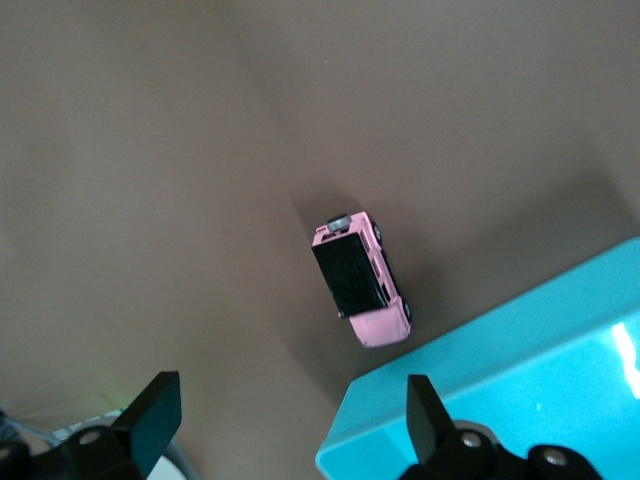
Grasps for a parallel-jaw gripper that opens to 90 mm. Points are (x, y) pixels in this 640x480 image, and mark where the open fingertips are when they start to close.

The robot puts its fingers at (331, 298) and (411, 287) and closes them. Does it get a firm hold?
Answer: Yes

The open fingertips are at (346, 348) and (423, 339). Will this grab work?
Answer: No

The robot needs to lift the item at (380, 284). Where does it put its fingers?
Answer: [[328, 294], [397, 250]]

